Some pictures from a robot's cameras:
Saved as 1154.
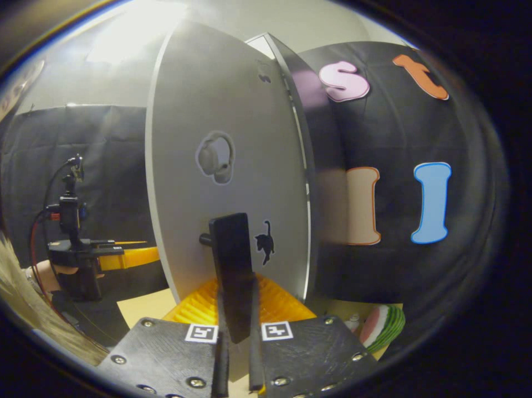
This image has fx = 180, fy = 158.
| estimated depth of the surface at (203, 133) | 12.8 cm. |
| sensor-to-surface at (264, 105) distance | 20.3 cm. |
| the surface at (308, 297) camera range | 26.5 cm. |
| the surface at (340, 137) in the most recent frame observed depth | 47.8 cm. |
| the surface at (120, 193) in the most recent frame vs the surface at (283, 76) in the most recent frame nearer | The surface at (283, 76) in the most recent frame. |
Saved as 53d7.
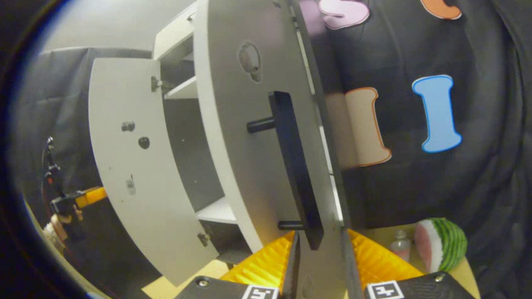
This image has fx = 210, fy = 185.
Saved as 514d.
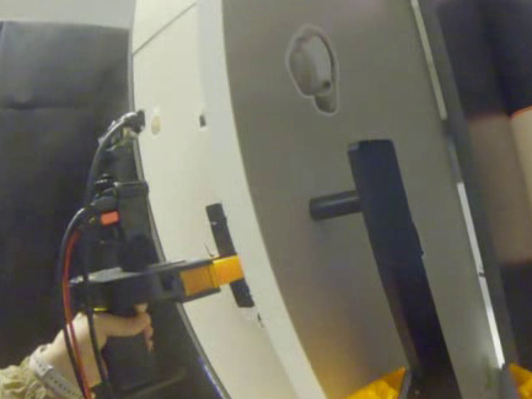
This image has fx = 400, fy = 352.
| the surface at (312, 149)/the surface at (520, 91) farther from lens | The surface at (520, 91). |
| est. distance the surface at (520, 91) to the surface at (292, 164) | 49.9 cm. |
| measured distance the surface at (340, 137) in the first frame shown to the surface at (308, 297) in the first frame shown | 48.2 cm. |
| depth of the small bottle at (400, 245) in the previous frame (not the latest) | 41.2 cm. |
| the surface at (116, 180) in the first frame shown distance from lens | 67.1 cm. |
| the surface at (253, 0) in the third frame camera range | 15.0 cm. |
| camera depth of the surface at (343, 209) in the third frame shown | 14.8 cm. |
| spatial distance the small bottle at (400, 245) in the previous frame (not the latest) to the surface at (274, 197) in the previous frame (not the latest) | 51.1 cm. |
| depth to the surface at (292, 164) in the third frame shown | 15.2 cm. |
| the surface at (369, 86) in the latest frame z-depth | 20.9 cm. |
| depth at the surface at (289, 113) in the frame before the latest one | 14.2 cm. |
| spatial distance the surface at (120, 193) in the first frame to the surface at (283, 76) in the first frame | 90.8 cm. |
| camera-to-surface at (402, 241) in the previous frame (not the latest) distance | 41.3 cm. |
